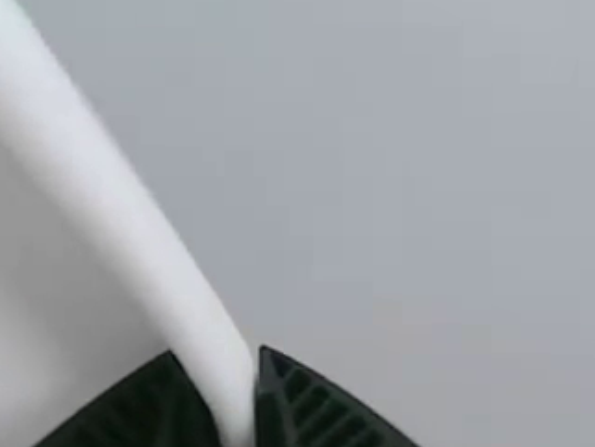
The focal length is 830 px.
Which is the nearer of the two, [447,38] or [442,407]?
[447,38]

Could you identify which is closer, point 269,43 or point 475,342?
point 269,43

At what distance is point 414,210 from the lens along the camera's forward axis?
0.327m

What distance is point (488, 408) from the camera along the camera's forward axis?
0.356 m

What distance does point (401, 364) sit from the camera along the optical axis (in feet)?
1.148

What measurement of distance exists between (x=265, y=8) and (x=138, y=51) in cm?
5.0

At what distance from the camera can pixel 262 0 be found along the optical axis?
30.1 centimetres

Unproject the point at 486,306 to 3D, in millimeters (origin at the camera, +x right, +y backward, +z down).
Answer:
(77, -340, 34)

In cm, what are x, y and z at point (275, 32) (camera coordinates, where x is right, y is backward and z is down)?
(-0.8, -30.5, -7.0)

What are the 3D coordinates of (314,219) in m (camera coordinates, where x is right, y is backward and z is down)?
(0.007, -0.329, -0.001)

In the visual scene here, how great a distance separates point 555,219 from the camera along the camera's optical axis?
32.6 cm

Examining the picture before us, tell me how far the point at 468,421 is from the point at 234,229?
131 millimetres

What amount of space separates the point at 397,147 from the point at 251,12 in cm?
7.5

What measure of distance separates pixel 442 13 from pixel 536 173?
72 millimetres

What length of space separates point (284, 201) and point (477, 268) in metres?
0.082

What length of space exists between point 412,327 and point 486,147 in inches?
3.17

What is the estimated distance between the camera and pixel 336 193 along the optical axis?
1.068ft

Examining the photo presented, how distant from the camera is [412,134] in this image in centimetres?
31.6

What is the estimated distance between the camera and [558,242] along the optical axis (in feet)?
1.081

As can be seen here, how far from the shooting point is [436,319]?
342mm
